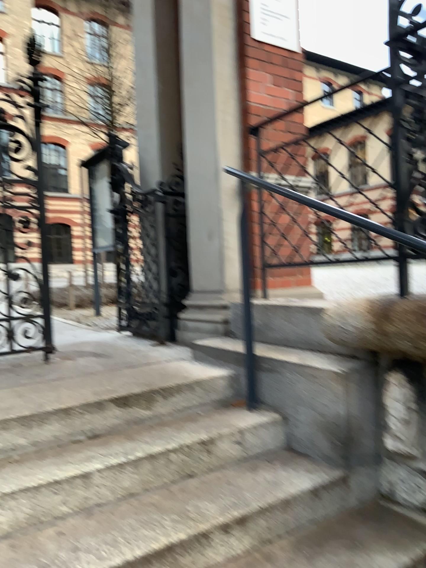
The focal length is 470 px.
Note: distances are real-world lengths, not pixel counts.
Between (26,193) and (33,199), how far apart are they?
52 mm

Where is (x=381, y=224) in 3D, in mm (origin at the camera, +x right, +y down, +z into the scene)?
(722, -229, 2014)

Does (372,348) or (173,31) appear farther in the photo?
(173,31)

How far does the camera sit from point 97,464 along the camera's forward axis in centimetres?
162

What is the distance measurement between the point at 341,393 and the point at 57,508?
1091 millimetres

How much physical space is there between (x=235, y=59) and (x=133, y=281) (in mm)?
1799

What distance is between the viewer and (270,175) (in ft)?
9.94

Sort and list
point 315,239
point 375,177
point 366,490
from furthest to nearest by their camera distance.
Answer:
1. point 315,239
2. point 375,177
3. point 366,490

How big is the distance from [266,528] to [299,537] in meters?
0.12

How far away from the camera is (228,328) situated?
2.79 m

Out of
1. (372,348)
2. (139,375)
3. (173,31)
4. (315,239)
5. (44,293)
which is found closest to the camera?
(372,348)

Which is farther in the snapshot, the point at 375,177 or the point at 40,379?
the point at 40,379

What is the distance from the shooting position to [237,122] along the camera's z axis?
303 centimetres

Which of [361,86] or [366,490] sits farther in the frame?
[361,86]

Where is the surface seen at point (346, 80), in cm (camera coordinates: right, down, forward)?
(64, -94, 226)

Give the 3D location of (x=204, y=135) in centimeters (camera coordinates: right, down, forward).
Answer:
(-5, -92, 306)

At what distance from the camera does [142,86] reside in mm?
3711

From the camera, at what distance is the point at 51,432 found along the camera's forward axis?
1.85 metres

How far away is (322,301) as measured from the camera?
2.33 meters

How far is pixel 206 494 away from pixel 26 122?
2321 mm

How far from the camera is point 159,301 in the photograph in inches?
141

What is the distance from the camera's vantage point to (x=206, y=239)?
10.1 ft

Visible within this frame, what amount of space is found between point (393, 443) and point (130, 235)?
8.61ft
